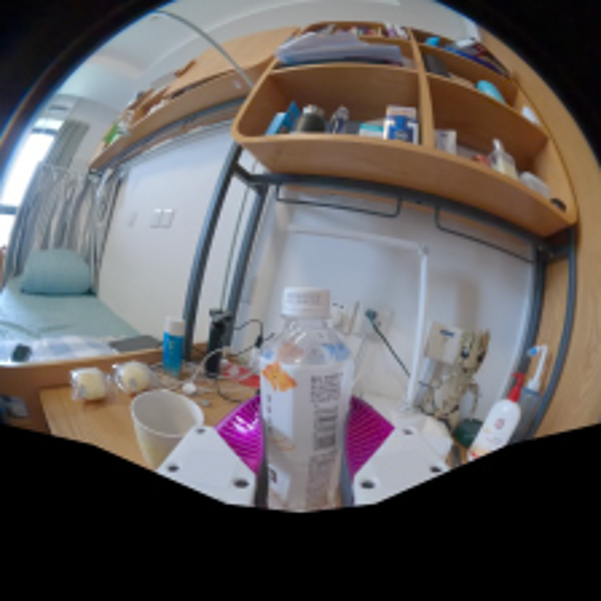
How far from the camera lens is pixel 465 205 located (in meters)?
0.395

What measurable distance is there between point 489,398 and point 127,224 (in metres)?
1.816

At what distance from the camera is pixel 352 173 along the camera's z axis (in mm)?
457

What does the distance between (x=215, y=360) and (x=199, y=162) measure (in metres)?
0.860

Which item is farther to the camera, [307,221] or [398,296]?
[307,221]

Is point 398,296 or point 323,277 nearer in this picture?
point 398,296

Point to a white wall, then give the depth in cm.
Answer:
[403, 269], 54.5 cm

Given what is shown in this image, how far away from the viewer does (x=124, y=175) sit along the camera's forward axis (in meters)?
1.134

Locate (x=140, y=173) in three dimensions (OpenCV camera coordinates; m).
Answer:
(-1.013, -0.793, 1.035)

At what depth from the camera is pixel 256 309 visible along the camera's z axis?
2.224ft

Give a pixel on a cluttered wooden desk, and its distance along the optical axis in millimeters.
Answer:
[122, 409], 261 millimeters

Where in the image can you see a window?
[33,167]

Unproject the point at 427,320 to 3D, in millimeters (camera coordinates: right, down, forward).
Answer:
(312, 53, 521)

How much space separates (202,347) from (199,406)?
0.237m

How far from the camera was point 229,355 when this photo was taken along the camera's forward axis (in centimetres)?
63.2

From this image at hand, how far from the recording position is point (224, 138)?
0.796 meters

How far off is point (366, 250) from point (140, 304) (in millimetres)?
1021

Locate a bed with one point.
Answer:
(60, 309)

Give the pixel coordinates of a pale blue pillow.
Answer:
(55,269)

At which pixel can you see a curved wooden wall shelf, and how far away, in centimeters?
[403, 156], 33.3 centimeters

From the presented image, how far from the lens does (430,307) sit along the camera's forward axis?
1.705 ft

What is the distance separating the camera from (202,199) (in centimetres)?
81.2

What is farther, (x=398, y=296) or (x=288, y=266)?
(x=288, y=266)
